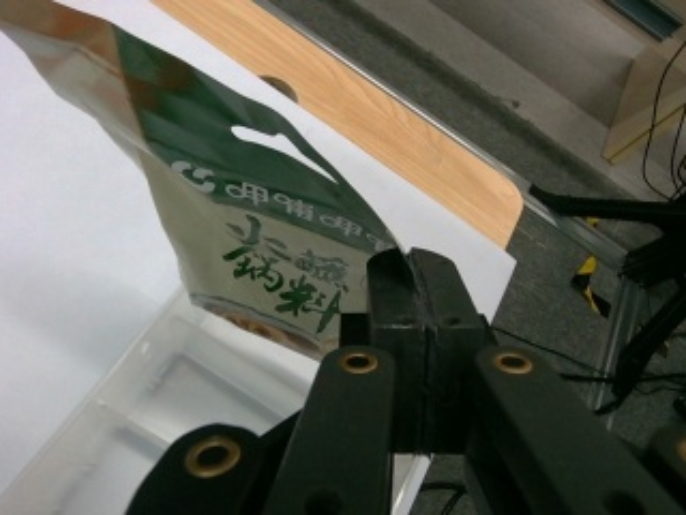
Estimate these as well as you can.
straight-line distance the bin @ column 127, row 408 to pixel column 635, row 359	116.5 centimeters.
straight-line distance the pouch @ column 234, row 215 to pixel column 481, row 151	120.9 centimeters.
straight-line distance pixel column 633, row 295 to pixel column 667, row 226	22.4 centimeters.
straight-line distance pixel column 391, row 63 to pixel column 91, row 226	116.4 centimeters.
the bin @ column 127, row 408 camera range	27.1 centimeters.
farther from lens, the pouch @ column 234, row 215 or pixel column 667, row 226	Pixel column 667, row 226.
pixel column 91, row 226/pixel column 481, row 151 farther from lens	Pixel column 481, row 151.
